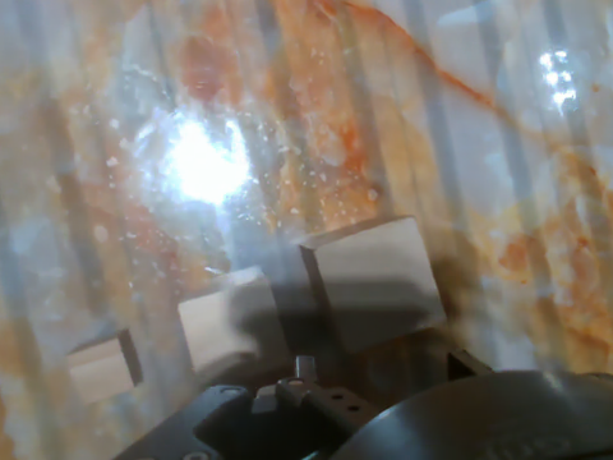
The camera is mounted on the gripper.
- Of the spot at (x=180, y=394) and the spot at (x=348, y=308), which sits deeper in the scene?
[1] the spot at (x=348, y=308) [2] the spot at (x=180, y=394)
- 2
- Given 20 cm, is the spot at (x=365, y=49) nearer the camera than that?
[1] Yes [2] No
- 2
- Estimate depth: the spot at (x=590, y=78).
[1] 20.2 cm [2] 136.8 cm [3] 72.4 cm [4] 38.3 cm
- 4
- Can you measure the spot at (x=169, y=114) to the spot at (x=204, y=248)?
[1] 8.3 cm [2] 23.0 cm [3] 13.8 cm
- 1
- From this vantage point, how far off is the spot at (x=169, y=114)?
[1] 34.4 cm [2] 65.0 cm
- 1
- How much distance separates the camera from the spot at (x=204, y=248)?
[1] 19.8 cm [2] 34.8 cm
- 2
